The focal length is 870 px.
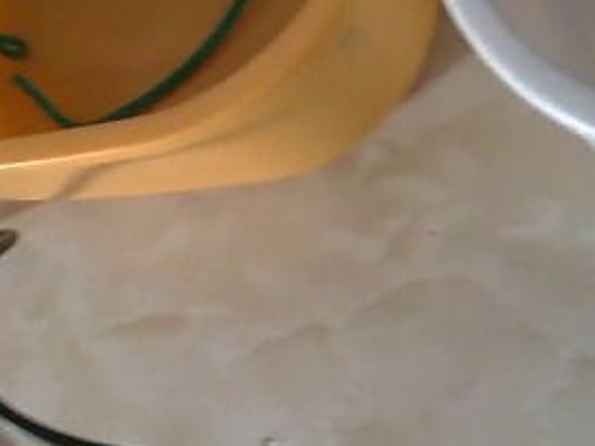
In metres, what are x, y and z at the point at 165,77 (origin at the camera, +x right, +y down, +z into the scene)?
(-0.034, -0.036, 0.221)

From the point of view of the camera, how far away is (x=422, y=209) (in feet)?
0.63

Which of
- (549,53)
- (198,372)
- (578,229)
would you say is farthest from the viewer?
(198,372)

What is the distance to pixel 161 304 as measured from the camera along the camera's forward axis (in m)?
0.21

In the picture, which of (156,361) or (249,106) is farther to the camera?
(156,361)

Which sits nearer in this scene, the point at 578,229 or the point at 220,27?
the point at 578,229

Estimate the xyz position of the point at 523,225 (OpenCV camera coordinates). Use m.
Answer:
(0.047, 0.001, 0.182)

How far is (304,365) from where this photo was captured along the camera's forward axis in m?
0.19

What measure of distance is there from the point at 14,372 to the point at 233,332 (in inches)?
2.57

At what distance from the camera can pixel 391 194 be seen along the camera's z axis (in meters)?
0.19

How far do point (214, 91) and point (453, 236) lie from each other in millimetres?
71

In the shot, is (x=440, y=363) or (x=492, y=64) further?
(x=440, y=363)

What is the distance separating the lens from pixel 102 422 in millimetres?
210

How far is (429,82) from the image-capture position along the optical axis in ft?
0.65

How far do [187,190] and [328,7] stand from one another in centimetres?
8.9

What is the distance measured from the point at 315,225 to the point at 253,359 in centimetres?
3.4

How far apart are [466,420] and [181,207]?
87 mm

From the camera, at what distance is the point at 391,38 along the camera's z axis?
161 millimetres

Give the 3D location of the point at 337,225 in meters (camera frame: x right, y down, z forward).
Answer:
(0.009, 0.001, 0.198)

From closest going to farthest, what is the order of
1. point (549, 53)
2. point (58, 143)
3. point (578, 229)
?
point (549, 53)
point (58, 143)
point (578, 229)

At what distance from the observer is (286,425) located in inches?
7.53

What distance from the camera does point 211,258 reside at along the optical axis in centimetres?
20.8

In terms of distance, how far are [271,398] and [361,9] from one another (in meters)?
0.09
